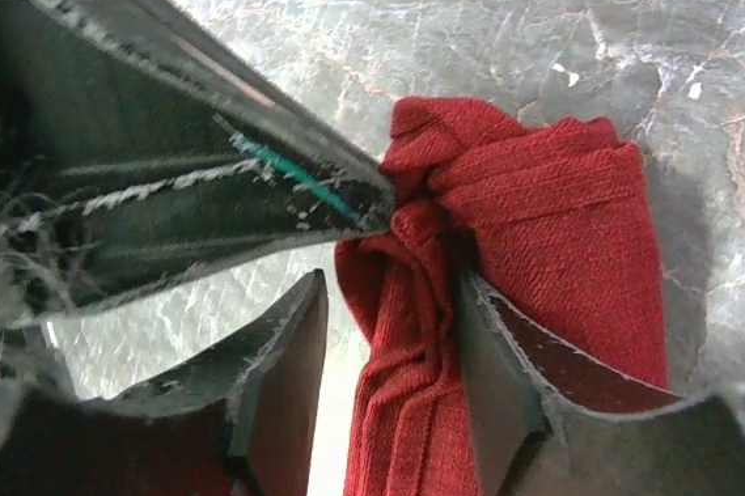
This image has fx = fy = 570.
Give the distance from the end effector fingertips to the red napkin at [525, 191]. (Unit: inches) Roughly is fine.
about 2 inches

